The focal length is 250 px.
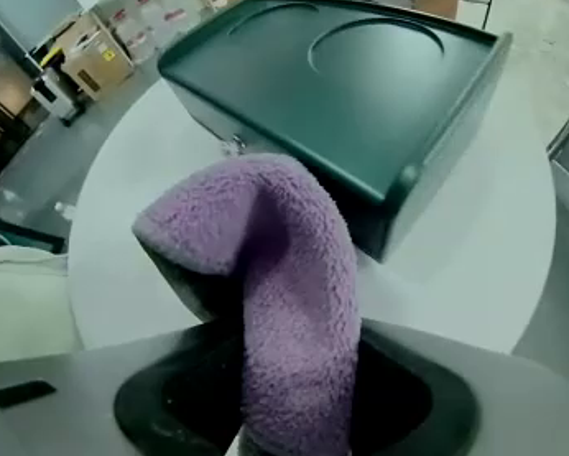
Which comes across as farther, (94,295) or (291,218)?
(94,295)

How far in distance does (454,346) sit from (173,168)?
0.831 ft

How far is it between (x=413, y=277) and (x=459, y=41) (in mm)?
146

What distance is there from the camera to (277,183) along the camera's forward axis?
81 millimetres

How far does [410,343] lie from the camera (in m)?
0.072

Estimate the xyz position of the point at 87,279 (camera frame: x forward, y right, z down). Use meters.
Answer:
(0.213, -0.194, 0.055)

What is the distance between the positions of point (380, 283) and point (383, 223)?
66mm

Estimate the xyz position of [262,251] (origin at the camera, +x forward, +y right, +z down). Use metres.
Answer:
(0.085, -0.008, 0.008)

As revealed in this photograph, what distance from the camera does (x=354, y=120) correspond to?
0.105 metres

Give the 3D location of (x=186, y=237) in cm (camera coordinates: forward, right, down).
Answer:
(7.2, -2.9, 0.3)

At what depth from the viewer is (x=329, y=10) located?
0.493 feet

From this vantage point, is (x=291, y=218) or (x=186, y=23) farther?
(x=186, y=23)

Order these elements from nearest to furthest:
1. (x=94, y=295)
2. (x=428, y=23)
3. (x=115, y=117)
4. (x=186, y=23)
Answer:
(x=428, y=23)
(x=94, y=295)
(x=115, y=117)
(x=186, y=23)

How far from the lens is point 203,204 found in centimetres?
7.4

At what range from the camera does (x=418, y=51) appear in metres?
0.110

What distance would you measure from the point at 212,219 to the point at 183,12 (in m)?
2.922

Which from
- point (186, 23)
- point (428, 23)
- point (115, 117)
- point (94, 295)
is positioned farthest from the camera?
point (186, 23)

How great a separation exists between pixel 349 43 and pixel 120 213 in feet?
0.841

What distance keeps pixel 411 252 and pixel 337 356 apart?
0.093 m

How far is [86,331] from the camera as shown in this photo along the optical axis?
19.1cm

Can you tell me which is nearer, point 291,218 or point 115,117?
point 291,218

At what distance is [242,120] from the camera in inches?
5.06

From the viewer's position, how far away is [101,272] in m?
0.211
